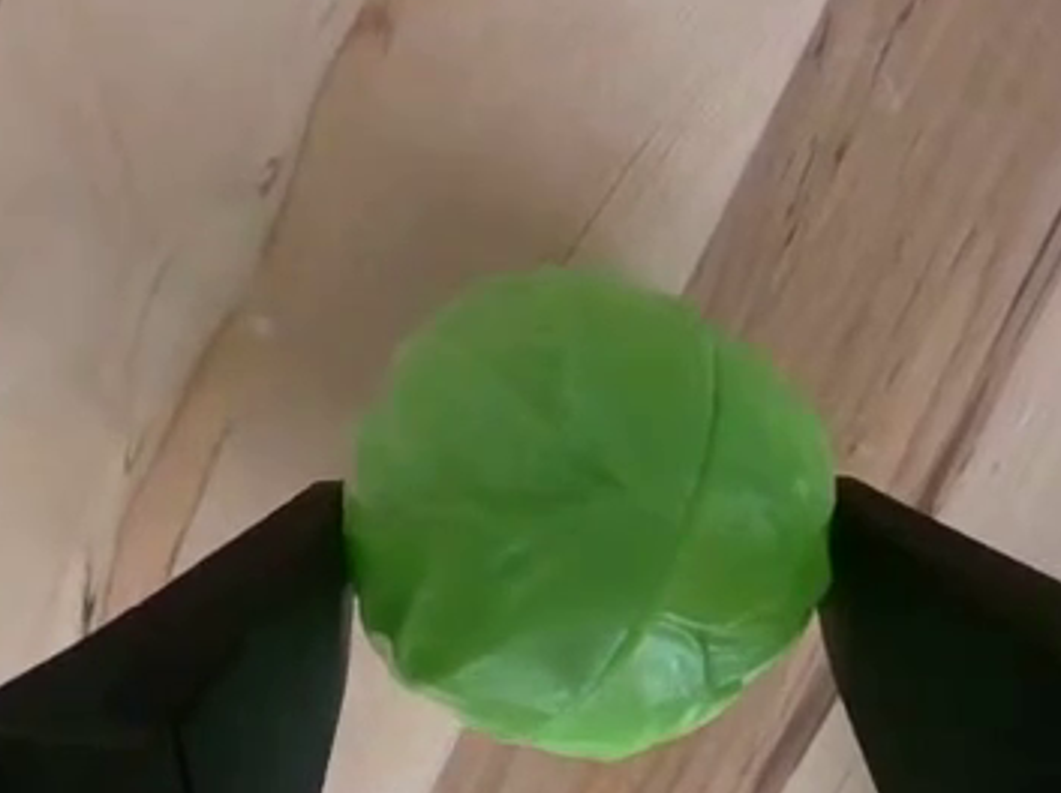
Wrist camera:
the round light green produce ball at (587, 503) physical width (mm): 46
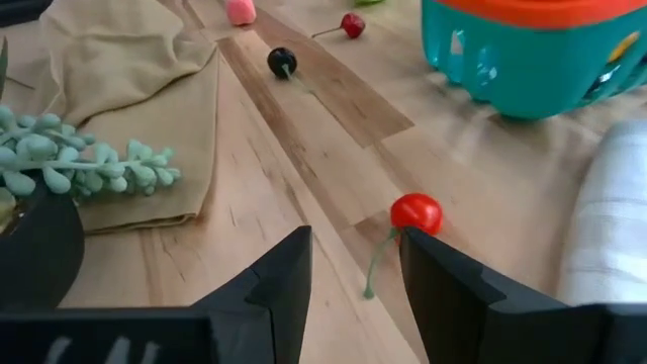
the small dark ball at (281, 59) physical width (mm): 25
